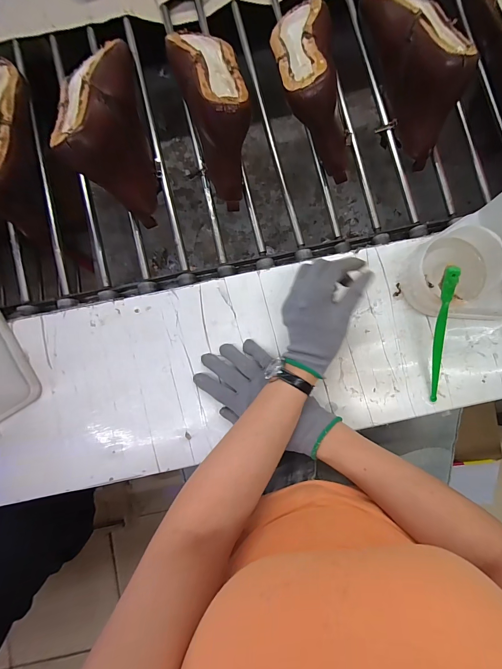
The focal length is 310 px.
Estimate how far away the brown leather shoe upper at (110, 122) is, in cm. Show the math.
Edges: (110, 40), (150, 228)
Real size across the line of sight ≈ 26.3 cm
Size in the image = sqrt((150 - 110)^2 + (228 - 40)^2) = 192 px
Distance from the camera = focal length * real size / size in the image = 310 * 26.3 / 192 = 42.5 cm
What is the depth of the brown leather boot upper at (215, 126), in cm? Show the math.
Edges: (176, 32), (237, 210)
Real size across the line of sight ≈ 24.9 cm
Size in the image = sqrt((237 - 176)^2 + (210 - 32)^2) = 188 px
Distance from the camera = focal length * real size / size in the image = 310 * 24.9 / 188 = 41.1 cm
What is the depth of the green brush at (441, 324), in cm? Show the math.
Edges: (455, 265), (429, 398)
Real size across the line of sight ≈ 16.2 cm
Size in the image = sqrt((455 - 429)^2 + (398 - 265)^2) = 136 px
Distance from the camera = focal length * real size / size in the image = 310 * 16.2 / 136 = 36.9 cm
